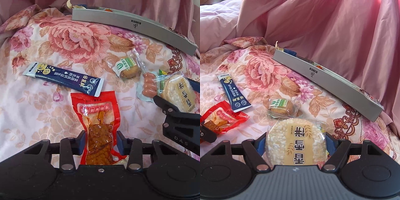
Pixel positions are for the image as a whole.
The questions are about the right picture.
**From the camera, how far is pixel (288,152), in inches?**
approx. 4.0 inches

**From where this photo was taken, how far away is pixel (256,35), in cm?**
approx. 42.9 centimeters

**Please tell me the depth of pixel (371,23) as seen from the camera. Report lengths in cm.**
approx. 35.0 centimeters

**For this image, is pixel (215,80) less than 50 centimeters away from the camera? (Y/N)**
Y

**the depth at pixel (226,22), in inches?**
approx. 12.5 inches

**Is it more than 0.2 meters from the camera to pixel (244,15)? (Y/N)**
Y

